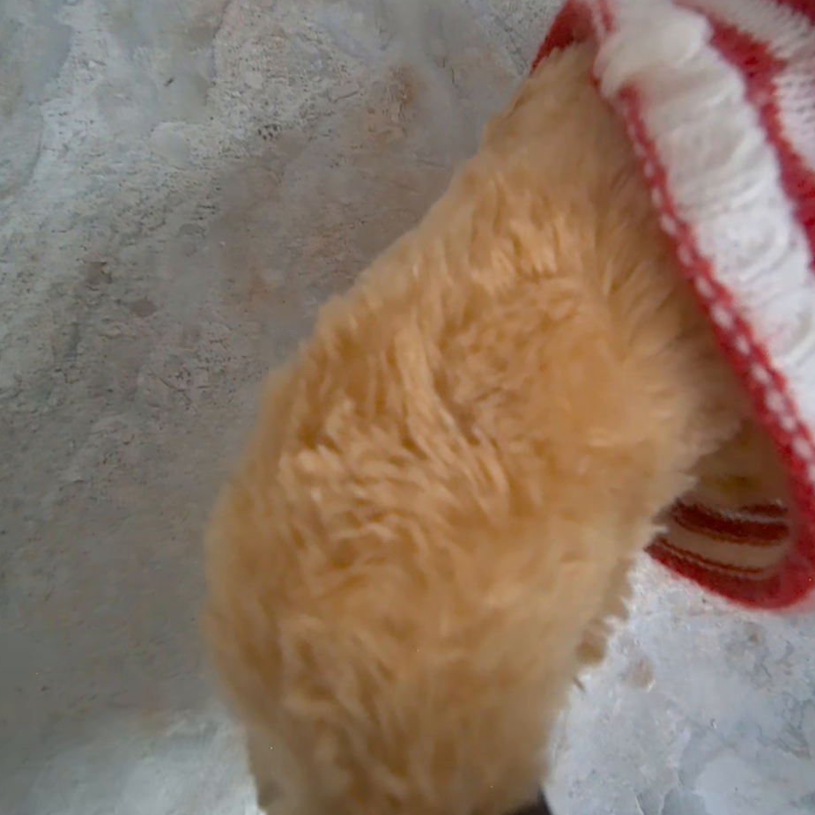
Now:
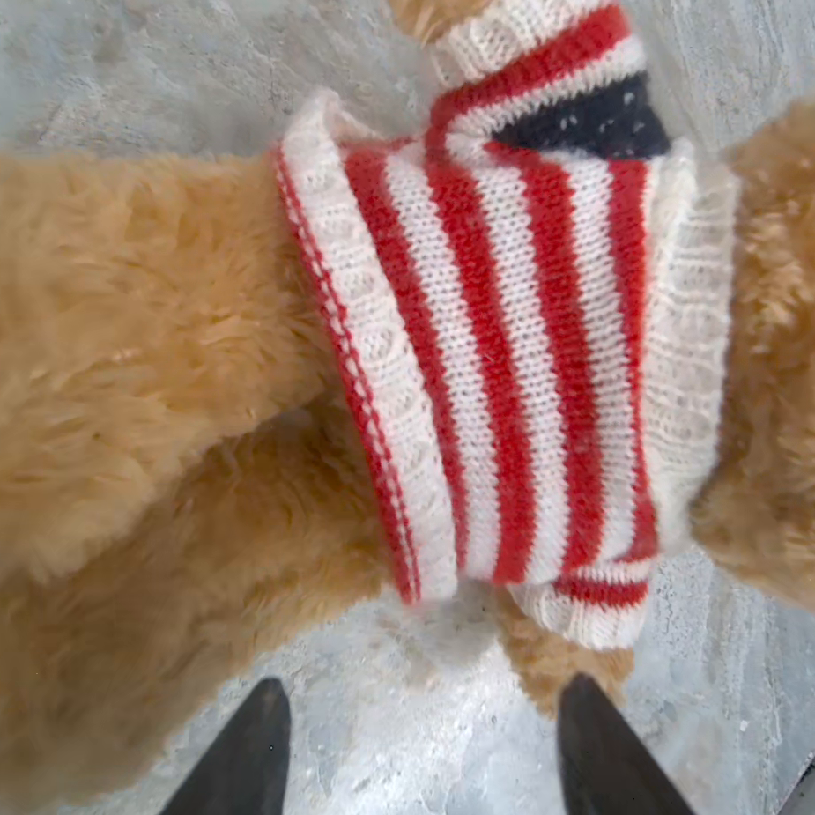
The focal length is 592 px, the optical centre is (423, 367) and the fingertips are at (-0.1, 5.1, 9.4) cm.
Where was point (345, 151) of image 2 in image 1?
[709, 27]
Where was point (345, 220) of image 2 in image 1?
[718, 131]
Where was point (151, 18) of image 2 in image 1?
out of view
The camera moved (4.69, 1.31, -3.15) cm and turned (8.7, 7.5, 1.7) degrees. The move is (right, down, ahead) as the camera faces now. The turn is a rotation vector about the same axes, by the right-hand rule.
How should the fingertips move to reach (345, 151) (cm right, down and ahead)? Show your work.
Match in image 1: (709, 27)
Lens distortion: small
Corrected for the turn = (709, 27) rotated by (-8.7, -7.5, -1.7) degrees = (595, 145)
Parallax in x = 595 - 345 = 250 px
Pixels from centre = 595 - 423 = 172 px
Depth = (focal length * move right - pixels from centre * move ahead) / parallax = (592 * 4.69 - 172 * (-3.15)) / 250 = (2776.48 - (-541.8)) / 250 = 3318.28 / 250 = 13.3 cm
Right of the camera: about -1.8 cm
Down from the camera: about -4.6 cm
Offset = (right, down, depth) - fingertips = (-1.8, -4.6, 13.3) - (-0.1, 5.1, 9.4) = (-1.7, -9.7, 3.9) cm
Between the fingers? no
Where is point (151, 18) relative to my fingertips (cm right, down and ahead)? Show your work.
Match in image 1: out of view, so can't triangulate
Estimated depth: about 23.3 cm
Right of the camera: about -10.7 cm
Down from the camera: about -12.9 cm
Offset = (right, down, depth) - fingertips = (-10.7, -12.9, 23.3) - (-0.1, 5.1, 9.4) = (-10.6, -18.0, 13.9) cm
Between the fingers? no
